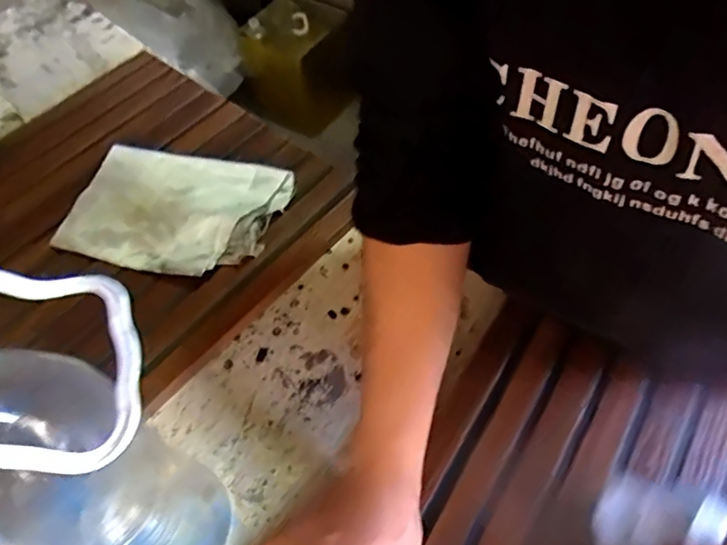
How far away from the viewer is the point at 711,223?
0.24 meters

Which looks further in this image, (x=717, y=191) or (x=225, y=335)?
(x=225, y=335)

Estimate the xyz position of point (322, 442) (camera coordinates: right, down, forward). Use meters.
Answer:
(-0.031, 0.129, 0.428)

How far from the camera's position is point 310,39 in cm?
173.6

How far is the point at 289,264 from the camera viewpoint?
507 mm

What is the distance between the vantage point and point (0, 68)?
727 millimetres

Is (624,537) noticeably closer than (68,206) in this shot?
Yes

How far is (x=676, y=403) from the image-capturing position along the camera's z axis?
0.41 m

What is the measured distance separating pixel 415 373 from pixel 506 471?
0.348ft

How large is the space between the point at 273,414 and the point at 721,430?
1.074 feet

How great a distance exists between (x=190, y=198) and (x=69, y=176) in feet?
0.51

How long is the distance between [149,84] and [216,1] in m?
1.47

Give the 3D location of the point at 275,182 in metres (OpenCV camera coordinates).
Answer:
(-0.086, -0.087, 0.552)

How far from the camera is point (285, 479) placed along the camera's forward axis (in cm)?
41.5

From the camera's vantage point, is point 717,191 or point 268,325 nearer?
point 717,191

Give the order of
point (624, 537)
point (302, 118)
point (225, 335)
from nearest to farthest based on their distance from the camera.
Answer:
point (624, 537), point (225, 335), point (302, 118)

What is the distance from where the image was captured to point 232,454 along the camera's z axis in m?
0.43

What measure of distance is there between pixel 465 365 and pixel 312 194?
220 mm

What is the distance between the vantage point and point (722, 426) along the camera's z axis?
403 mm

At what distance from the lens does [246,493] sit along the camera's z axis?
1.343ft

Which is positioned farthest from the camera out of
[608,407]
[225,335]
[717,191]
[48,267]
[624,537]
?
[48,267]

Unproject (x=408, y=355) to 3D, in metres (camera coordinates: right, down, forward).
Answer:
(0.029, 0.052, 0.358)

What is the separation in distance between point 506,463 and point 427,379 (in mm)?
94
